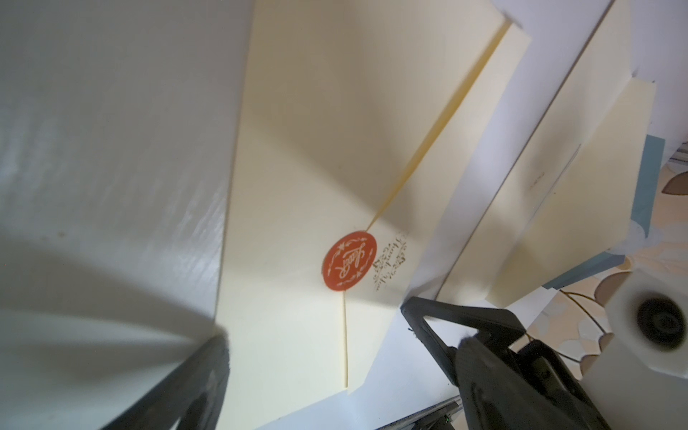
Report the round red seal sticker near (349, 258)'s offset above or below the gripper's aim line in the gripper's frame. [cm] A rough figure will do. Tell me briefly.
About 2 centimetres up.
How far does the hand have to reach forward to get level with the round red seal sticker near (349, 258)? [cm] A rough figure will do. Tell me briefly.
Something like 3 centimetres.
